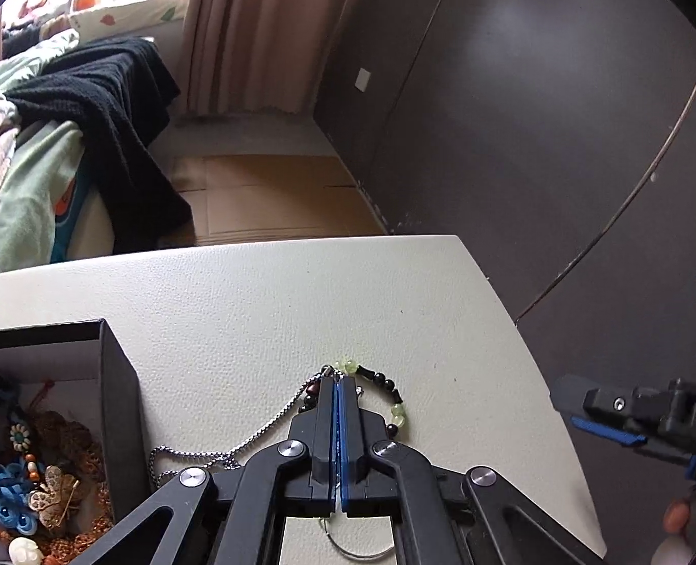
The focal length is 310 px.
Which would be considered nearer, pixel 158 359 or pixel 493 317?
pixel 158 359

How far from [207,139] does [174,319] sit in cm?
123.4

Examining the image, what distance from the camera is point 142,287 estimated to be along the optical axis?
0.578ft

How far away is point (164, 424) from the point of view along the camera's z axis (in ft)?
0.43

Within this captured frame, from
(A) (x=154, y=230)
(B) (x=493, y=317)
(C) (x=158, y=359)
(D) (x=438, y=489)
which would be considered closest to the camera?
(D) (x=438, y=489)

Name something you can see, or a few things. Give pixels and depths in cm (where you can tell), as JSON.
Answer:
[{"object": "silver chain necklace", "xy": [231, 453]}, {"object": "black blanket", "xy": [119, 119], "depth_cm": 43.2}, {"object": "white table", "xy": [256, 297], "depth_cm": 20.0}, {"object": "black box", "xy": [116, 389], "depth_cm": 10.1}, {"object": "dark wall", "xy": [537, 103], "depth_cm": 48.0}]

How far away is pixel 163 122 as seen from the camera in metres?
0.79

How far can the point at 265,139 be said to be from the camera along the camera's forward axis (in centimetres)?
122.6

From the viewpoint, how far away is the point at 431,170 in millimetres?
803

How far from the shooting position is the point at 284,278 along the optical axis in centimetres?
21.6

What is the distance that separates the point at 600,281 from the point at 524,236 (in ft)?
0.63

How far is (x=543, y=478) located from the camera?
6.47 inches

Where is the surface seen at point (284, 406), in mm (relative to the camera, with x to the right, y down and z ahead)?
(-34, 68, 161)

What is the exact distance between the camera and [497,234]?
0.64 metres

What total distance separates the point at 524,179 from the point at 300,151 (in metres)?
0.94

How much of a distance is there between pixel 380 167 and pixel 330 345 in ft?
3.09

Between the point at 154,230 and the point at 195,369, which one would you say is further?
the point at 154,230

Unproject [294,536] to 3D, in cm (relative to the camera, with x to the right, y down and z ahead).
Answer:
(-2.5, 12.4, 11.5)
